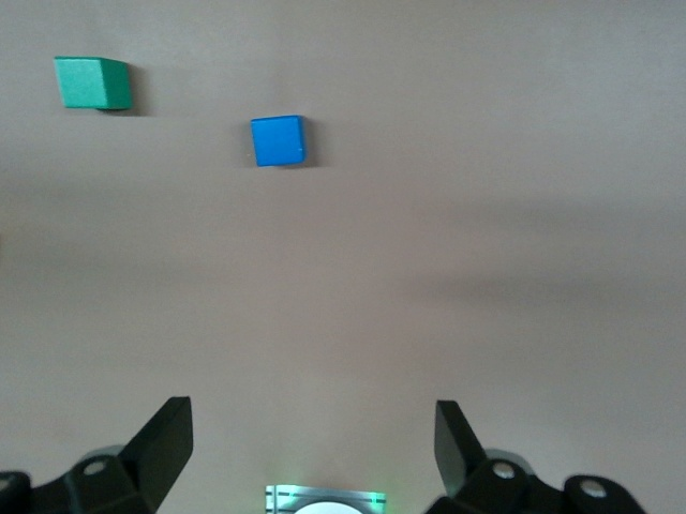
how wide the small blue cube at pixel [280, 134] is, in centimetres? 5.5
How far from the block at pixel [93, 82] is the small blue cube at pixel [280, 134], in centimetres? 19.9
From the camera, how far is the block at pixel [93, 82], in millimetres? 425
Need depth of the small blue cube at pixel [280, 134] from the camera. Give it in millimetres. 436
